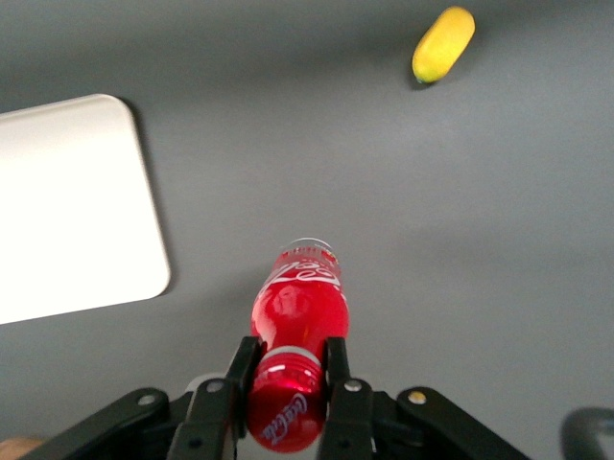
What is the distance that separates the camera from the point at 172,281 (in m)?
0.497

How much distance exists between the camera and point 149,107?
18.40 inches

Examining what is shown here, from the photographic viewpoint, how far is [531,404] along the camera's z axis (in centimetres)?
50.4

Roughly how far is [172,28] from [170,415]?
0.480 meters

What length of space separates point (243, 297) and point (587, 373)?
476 millimetres

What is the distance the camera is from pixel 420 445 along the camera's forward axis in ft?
0.310

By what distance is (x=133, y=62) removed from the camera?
46.0 cm

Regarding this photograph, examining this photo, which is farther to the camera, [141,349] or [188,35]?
[141,349]

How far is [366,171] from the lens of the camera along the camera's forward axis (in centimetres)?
47.0

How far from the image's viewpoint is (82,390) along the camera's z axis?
52.3 cm

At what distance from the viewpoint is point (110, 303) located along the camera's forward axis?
1.645 ft

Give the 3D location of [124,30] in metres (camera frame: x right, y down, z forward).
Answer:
(-0.232, -0.249, 0.454)

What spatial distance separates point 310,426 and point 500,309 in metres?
0.453

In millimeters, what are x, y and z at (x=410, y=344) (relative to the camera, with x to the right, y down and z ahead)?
(133, 154, 498)

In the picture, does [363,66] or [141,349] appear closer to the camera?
[363,66]

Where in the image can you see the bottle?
(295, 317)

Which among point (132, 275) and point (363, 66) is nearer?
point (363, 66)
